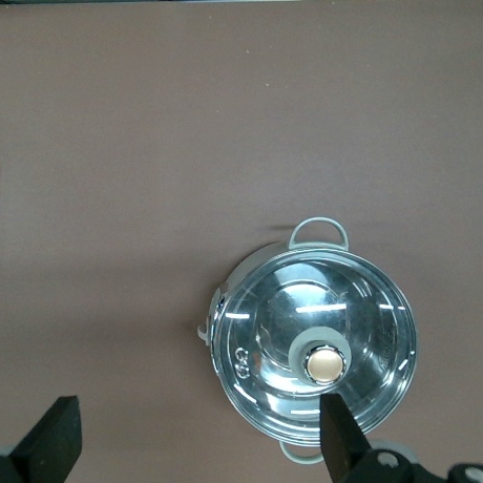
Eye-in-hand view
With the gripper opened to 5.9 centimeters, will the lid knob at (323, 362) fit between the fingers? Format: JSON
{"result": true}
